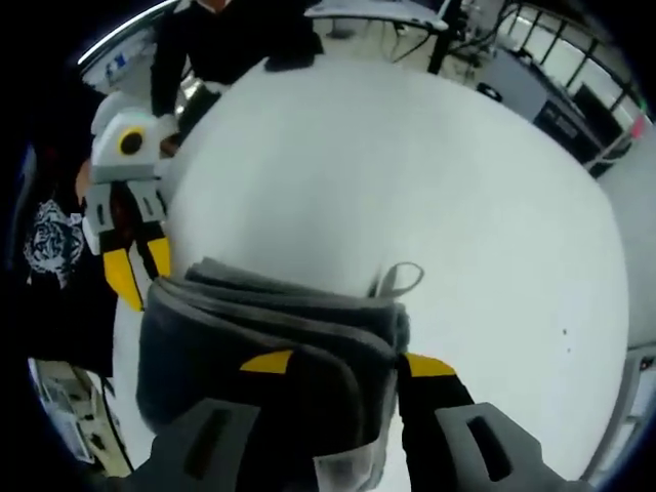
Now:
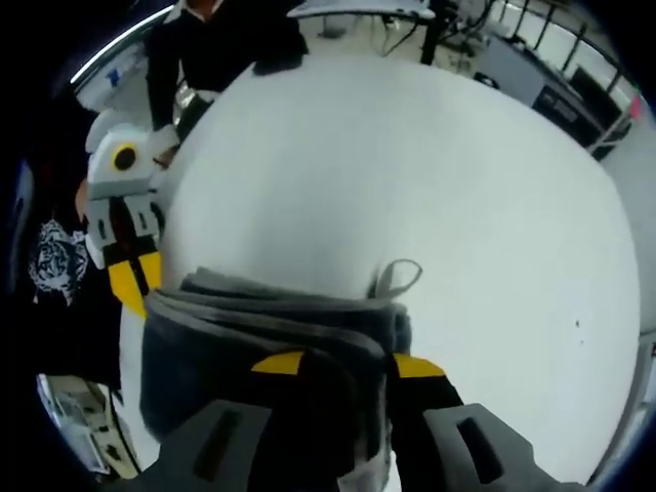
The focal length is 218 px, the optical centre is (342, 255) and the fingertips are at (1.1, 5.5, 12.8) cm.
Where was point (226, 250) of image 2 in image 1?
[226, 243]
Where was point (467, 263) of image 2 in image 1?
[465, 269]
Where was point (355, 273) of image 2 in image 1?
[356, 272]
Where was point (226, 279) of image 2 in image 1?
[230, 271]
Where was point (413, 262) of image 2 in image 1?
[416, 265]
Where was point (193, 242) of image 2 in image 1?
[195, 233]
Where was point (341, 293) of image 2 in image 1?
[343, 291]
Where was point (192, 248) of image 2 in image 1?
[193, 239]
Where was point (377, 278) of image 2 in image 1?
[379, 278]
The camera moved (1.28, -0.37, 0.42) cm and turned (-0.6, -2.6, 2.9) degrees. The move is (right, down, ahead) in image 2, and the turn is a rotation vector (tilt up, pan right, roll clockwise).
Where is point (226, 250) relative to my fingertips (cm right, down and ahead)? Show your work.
In image 1: (226, 243)
Lens distortion: too large to triangulate
Estimated depth: about 18.6 cm
Right of the camera: about -11.1 cm
Down from the camera: about -0.5 cm
Offset = (right, down, depth) - fingertips = (-11.1, -0.5, 18.6) - (1.1, 5.5, 12.8) = (-12.2, -6.0, 5.8) cm
Between the fingers? no
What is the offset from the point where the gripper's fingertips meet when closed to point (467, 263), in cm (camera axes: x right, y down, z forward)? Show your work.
In image 1: (465, 269)
Lens distortion: large, but it mostly cancels out here
Corrected for the turn = (465, 269) rotated by (0.6, 2.6, -2.9) degrees = (479, 260)
Disparity in x = 479 - 467 = 12 px
Pixels from centre = 479 - 342 = 137 px
Depth = (focal length * move right - pixels from centre * move ahead) / disparity = (218 * 1.28 - 137 * 0.42) / 12 = (279.04 - 57.54) / 12 = 221.5 / 12 = 18.5 cm
Right of the camera: about 12.1 cm
Down from the camera: about 0.8 cm
Offset = (right, down, depth) - fingertips = (12.1, 0.8, 18.5) - (1.1, 5.5, 12.8) = (11.0, -4.7, 5.7) cm
Between the fingers? no
